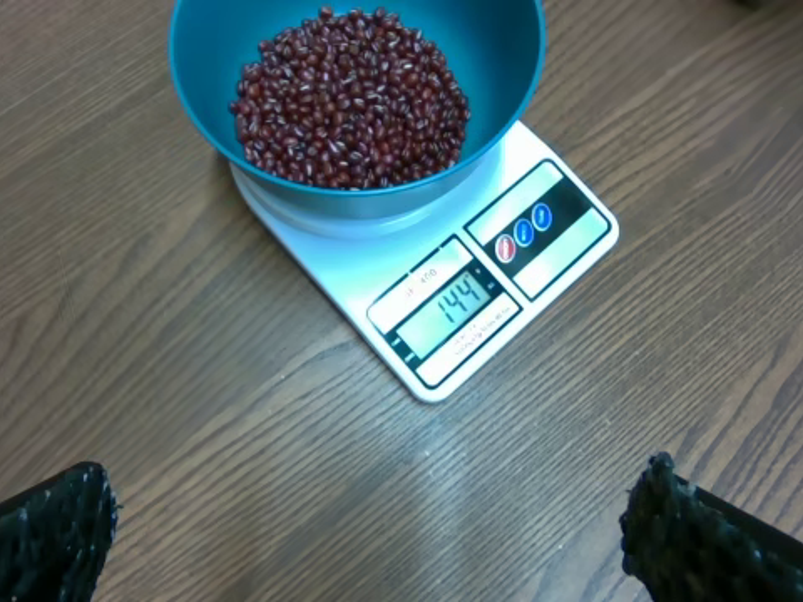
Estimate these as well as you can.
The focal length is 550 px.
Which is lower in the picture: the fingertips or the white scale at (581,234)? the fingertips
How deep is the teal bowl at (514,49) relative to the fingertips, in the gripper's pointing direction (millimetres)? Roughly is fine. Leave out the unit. 216
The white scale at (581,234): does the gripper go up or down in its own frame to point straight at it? down
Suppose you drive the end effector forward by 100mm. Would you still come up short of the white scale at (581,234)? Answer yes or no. yes
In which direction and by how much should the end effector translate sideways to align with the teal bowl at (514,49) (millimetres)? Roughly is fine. 64 to the right
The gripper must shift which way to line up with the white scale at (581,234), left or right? right
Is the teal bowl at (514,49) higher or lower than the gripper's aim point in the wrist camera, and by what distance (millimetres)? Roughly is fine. 67 up
